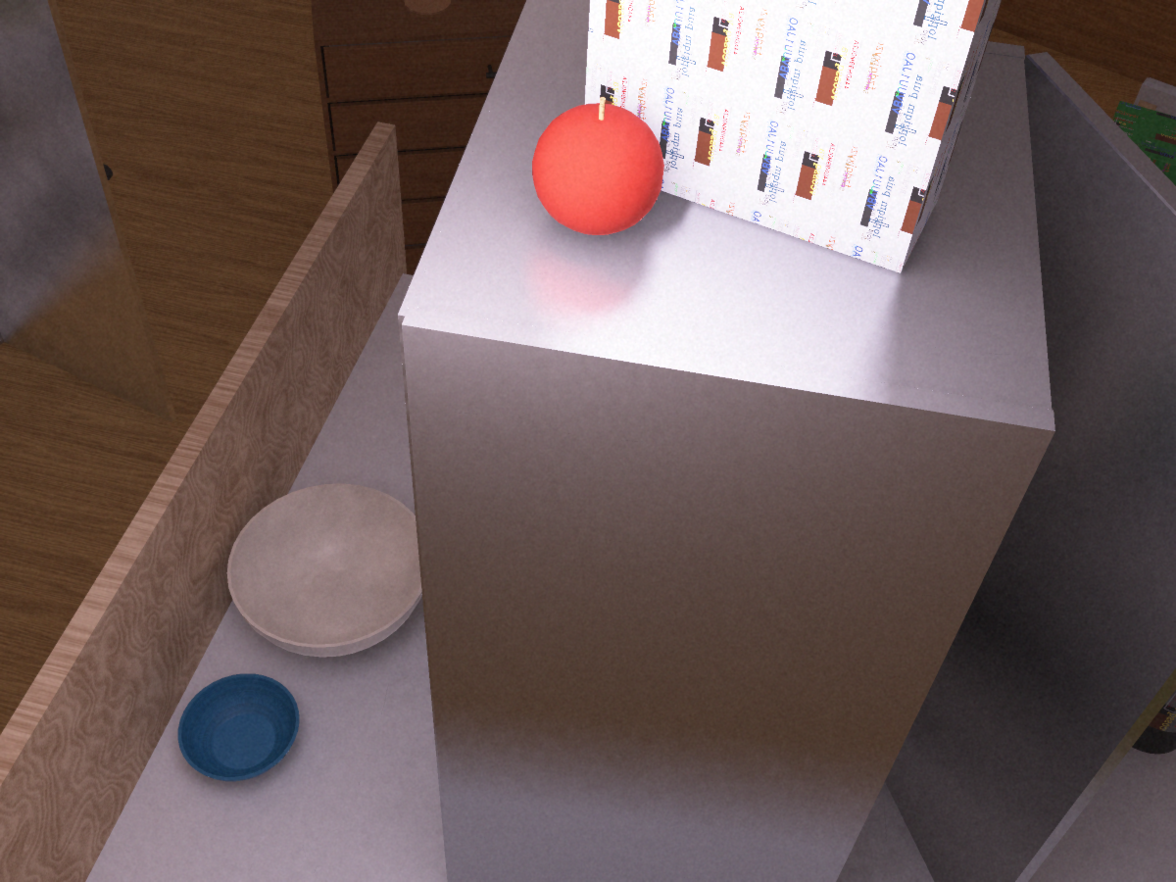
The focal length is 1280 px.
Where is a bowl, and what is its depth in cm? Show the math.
Pixel: (238, 727)
Edges: (182, 755), (294, 699)
Apparent size = sqrt((294 - 182)^2 + (755 - 699)^2) = 125 px
True size ≈ 10.1 cm
Distance = focal length * true size / apparent size = 1280 * 10.1 / 125 = 103.4 cm
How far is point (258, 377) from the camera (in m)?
1.155
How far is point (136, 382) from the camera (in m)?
2.508
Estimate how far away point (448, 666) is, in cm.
76.6
